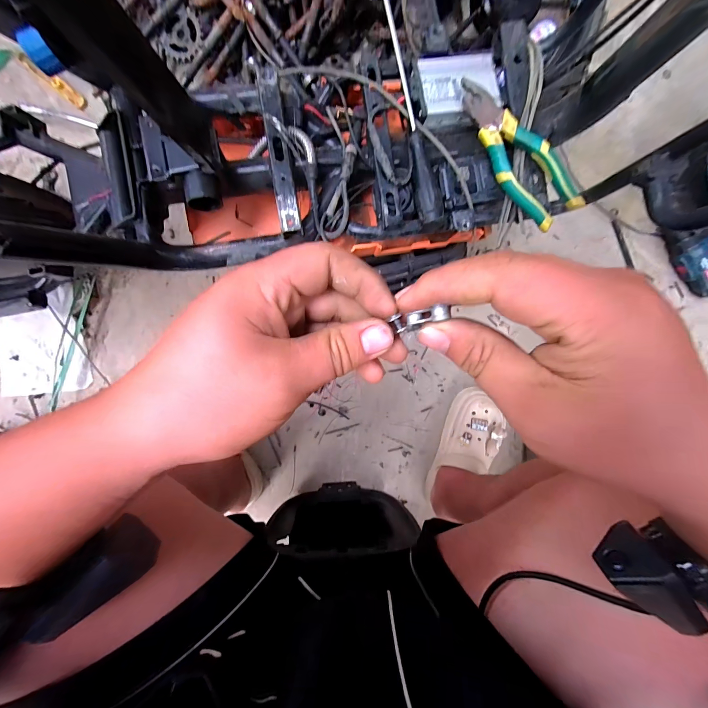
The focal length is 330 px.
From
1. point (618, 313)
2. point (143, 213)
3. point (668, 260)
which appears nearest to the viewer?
point (618, 313)

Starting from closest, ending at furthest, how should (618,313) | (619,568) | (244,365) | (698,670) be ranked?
1. (618,313)
2. (244,365)
3. (619,568)
4. (698,670)

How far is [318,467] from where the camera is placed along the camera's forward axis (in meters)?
0.694

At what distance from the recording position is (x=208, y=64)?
64.3 centimetres

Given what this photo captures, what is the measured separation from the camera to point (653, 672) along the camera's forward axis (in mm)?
221

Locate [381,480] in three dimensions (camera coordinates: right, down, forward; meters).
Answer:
(0.059, 0.271, 0.702)

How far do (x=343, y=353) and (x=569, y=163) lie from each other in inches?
32.02

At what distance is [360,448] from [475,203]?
0.505 m

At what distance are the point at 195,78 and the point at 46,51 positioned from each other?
467mm

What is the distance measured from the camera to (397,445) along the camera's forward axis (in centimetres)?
70.3

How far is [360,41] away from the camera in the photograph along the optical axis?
66.8 centimetres

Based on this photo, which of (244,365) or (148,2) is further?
(148,2)

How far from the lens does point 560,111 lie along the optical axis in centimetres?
38.3

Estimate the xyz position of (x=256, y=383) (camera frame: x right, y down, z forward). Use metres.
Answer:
(-0.040, 0.012, 0.132)

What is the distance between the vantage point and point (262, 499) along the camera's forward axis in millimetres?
694

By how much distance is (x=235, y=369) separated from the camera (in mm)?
130

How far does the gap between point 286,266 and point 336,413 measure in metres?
0.573

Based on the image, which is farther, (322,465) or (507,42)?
(322,465)

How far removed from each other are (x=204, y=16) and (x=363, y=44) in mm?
308

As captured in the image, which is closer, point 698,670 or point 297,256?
point 297,256

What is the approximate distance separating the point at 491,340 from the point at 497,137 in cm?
35.1

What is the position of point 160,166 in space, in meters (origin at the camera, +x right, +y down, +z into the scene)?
(-0.209, -0.202, 0.354)

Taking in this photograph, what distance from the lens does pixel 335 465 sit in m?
0.695
